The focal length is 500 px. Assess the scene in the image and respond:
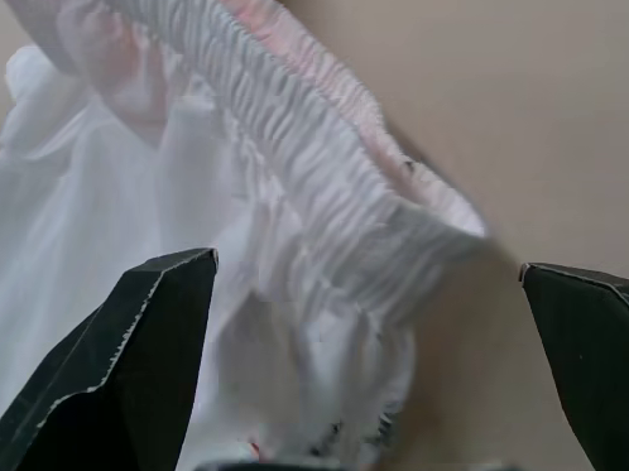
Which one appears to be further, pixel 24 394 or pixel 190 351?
pixel 190 351

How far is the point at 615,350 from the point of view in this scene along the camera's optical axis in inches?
2.74

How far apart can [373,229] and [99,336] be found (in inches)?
1.70

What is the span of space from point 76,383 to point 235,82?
7.0 centimetres

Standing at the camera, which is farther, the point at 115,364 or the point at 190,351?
the point at 190,351

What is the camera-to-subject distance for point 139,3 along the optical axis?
0.380 ft

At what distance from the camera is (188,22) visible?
106 millimetres

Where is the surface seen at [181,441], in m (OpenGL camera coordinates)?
(-0.021, -0.032, -0.078)

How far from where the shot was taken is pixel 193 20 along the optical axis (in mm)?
105

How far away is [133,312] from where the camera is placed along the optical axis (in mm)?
67

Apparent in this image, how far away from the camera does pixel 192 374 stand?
0.276ft

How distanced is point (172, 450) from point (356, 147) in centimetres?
5.5

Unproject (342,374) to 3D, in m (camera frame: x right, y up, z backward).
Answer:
(0.005, -0.026, -0.093)

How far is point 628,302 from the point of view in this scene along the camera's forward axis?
69mm

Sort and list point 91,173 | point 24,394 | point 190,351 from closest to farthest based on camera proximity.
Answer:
point 24,394 < point 190,351 < point 91,173

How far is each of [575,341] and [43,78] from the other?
8.82 inches

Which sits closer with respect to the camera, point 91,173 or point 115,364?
point 115,364

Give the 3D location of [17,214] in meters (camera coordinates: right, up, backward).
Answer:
(-0.128, 0.009, -0.218)

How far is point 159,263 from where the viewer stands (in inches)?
3.35

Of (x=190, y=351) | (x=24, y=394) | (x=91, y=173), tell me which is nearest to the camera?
(x=24, y=394)

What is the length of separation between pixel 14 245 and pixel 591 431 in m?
0.219

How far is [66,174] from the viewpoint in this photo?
211 millimetres

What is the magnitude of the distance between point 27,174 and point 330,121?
7.21 inches
